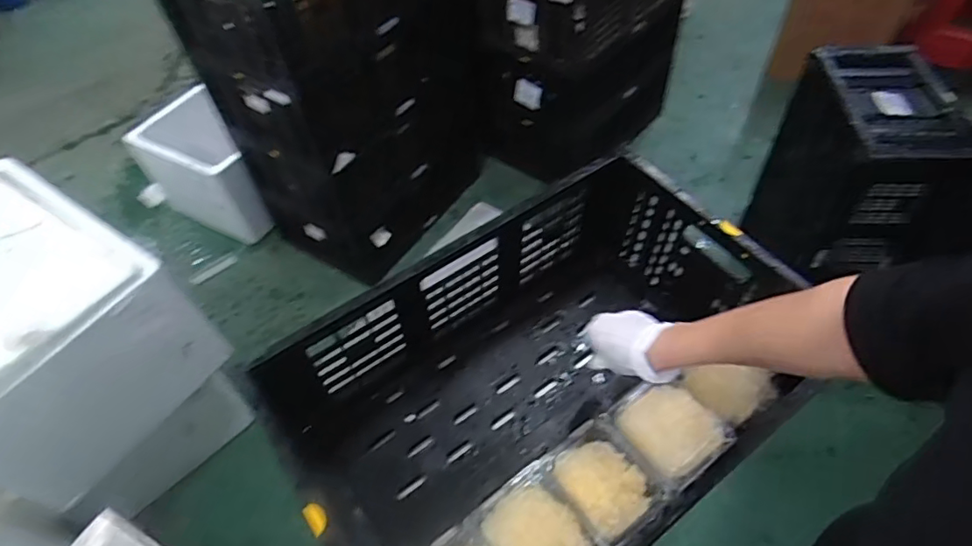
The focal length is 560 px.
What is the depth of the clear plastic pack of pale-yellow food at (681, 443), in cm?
72.3
